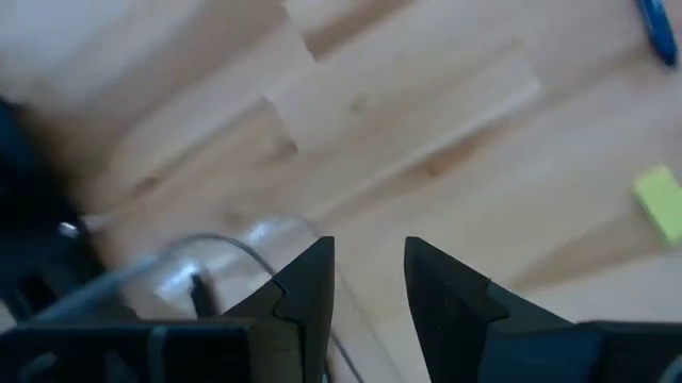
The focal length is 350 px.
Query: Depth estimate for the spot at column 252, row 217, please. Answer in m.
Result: 0.249
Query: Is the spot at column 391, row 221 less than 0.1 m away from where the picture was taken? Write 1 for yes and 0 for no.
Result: 0
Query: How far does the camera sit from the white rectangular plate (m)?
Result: Not visible.
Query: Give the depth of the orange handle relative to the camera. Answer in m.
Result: Not visible.
